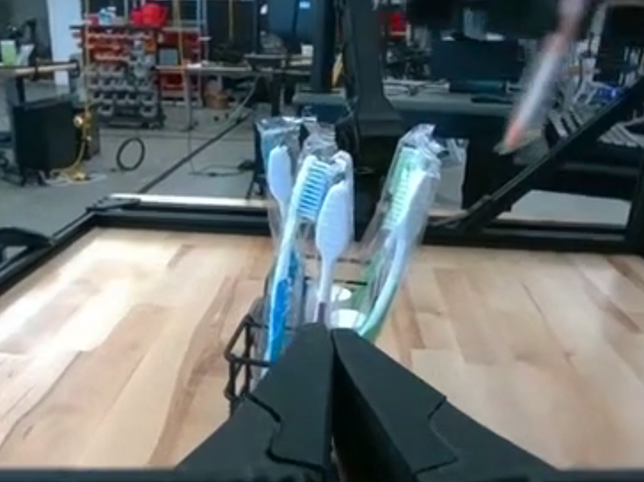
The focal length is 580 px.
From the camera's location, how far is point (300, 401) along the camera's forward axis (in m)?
0.074

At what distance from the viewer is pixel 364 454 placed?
7.8 centimetres

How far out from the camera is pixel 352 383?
0.275ft

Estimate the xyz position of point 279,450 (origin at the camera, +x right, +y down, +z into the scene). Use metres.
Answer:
(-0.005, 0.022, 0.061)

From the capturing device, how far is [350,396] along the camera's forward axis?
3.30 inches

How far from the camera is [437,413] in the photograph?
0.072m

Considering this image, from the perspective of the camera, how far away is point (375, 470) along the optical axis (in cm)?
7.4

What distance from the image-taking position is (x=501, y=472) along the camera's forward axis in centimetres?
5.8

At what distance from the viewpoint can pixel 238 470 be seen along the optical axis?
0.056 metres

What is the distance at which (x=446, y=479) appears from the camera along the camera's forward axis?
0.056m
